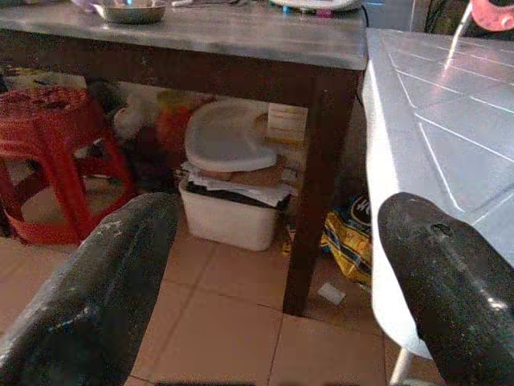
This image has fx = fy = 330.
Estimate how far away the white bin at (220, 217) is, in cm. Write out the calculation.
Actual size ≈ 29.0 cm
Endpoints: (185, 206), (273, 235)
Apparent size = sqrt((273 - 185)^2 + (235 - 206)^2) = 93 px
Distance from the camera = focal length * actual size / apparent size = 330 * 29.0 / 93 = 102.9 cm
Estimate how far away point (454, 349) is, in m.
0.065
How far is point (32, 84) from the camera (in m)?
1.141
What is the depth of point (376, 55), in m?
0.475
